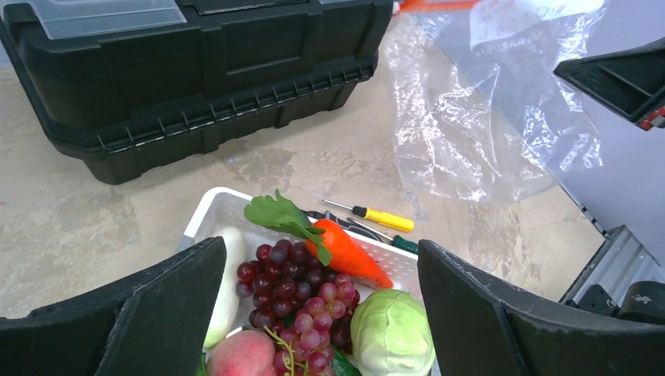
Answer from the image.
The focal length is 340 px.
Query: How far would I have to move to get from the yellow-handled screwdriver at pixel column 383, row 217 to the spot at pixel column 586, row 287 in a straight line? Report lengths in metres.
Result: My estimate is 0.41m.
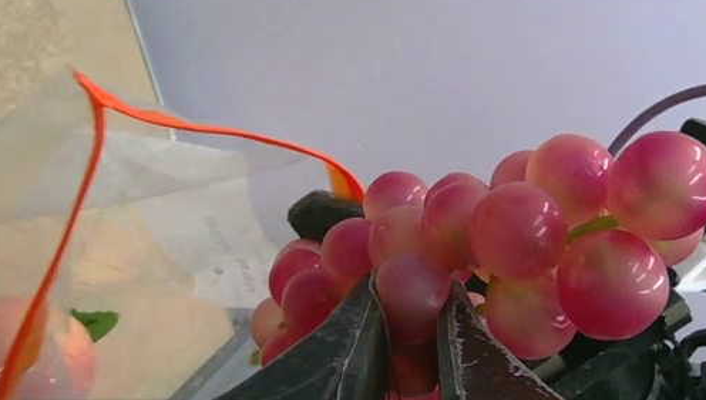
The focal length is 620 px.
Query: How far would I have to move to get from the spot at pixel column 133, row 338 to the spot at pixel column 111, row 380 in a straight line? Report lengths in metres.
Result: My estimate is 0.04m.
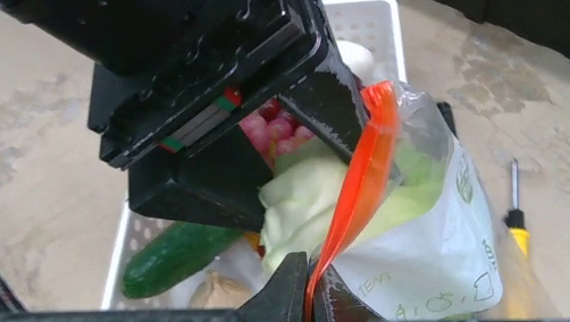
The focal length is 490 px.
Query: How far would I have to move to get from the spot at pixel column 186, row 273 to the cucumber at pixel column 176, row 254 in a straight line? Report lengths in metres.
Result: My estimate is 0.02m.
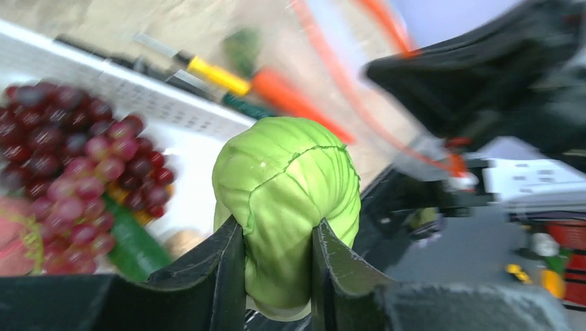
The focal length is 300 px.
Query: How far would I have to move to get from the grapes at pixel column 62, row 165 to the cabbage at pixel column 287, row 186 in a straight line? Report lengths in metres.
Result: My estimate is 0.24m.
